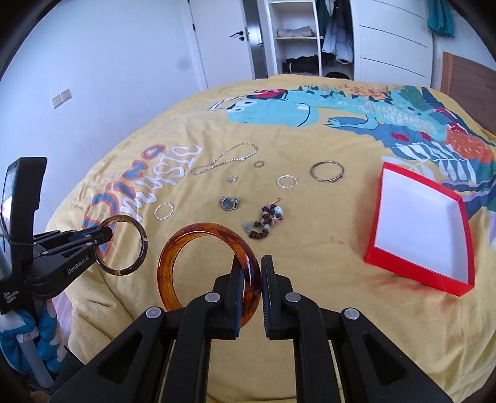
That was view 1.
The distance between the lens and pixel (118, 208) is 357 mm.
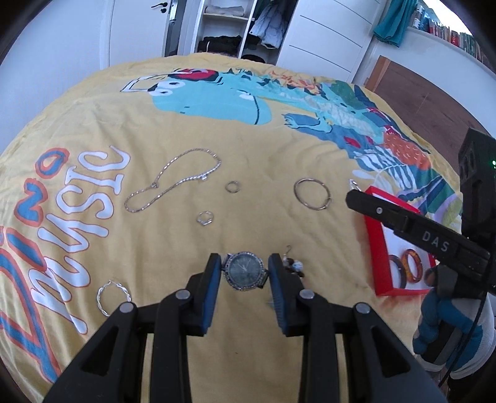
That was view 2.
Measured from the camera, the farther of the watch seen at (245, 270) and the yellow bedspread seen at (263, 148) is the yellow bedspread.
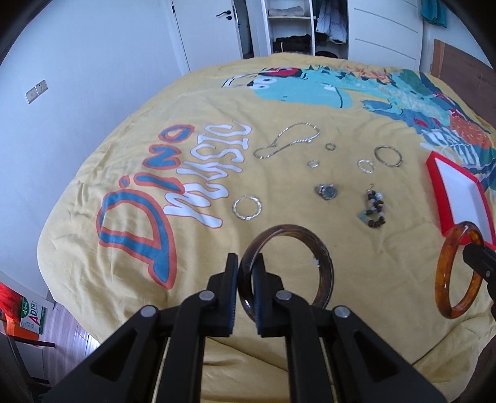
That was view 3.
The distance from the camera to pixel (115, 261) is 226 mm.
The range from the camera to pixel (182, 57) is 1662 mm.
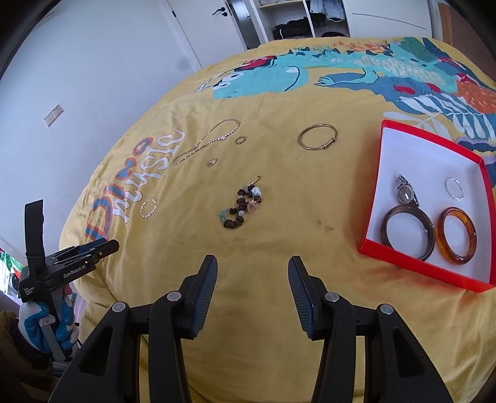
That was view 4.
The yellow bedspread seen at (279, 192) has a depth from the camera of 251 mm.
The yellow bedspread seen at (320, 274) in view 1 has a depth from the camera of 222 mm.
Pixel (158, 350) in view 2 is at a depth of 45 mm.
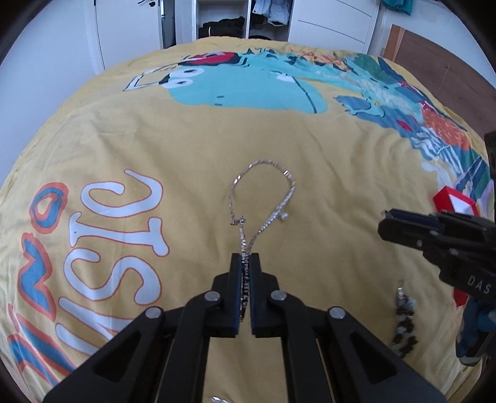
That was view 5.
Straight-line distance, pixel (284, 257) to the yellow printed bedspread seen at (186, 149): 167 mm.
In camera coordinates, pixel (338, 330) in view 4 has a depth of 55 mm.
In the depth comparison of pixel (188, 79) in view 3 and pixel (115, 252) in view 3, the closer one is pixel (115, 252) in view 3.
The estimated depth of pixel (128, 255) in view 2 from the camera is 178 mm.
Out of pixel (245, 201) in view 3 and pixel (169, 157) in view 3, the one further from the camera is pixel (169, 157) in view 3.
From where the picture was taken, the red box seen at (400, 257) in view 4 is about 139 mm away.
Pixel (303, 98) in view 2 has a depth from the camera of 631 mm.
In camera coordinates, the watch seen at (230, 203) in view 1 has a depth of 330 mm.
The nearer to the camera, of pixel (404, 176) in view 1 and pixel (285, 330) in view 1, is pixel (285, 330) in view 1.
